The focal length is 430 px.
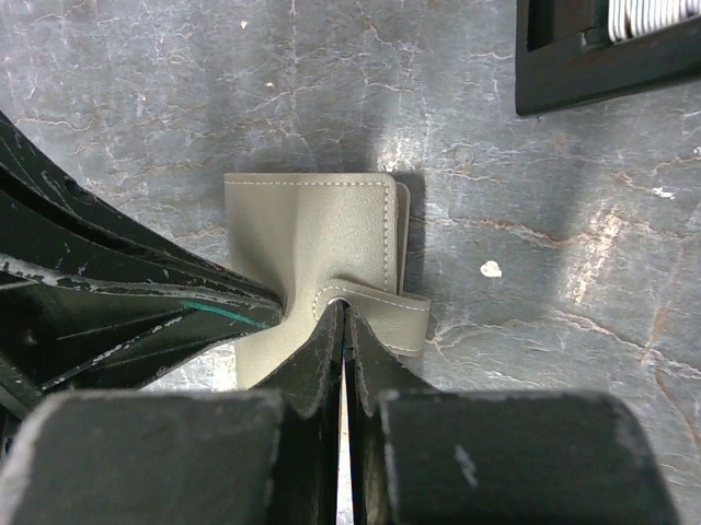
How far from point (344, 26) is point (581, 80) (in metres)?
0.095

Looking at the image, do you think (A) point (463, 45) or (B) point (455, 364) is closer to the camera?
(A) point (463, 45)

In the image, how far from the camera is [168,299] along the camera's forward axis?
13.7 centimetres

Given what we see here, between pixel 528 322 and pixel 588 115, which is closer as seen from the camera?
pixel 588 115

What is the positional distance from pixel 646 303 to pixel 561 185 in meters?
0.046

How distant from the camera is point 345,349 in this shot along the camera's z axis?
0.103m

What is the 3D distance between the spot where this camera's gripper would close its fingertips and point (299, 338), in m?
0.031

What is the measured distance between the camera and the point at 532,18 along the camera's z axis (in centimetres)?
10.3

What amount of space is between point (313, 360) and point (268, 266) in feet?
0.267

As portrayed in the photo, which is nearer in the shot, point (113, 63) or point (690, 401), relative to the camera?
point (690, 401)

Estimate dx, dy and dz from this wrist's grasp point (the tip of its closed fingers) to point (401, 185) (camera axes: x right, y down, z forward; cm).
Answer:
(2.1, -4.6, 0.6)

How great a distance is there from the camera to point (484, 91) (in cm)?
14.1

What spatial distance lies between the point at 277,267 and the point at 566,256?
0.104m

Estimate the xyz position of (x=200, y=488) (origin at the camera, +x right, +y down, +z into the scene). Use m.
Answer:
(-0.010, 0.016, 0.030)

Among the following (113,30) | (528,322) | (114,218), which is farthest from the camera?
(113,30)

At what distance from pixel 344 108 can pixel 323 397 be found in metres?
0.121

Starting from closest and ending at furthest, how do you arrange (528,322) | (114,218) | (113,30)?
(114,218), (528,322), (113,30)

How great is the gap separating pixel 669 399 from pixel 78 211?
19.0cm

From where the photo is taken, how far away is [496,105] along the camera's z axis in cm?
14.1

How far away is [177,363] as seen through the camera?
0.515 ft

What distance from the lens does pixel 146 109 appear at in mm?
201

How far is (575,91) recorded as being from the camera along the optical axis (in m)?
0.092

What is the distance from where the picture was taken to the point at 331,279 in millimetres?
157

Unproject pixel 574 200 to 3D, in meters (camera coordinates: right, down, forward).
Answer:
(0.073, -0.020, 0.138)

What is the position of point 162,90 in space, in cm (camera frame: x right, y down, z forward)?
(-8.5, -7.9, 19.4)

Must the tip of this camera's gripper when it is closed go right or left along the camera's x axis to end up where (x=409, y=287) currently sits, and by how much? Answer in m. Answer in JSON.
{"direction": "right", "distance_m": 0.026}

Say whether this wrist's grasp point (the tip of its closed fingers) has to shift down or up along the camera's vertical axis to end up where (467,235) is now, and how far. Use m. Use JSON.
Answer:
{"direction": "up", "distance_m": 0.028}
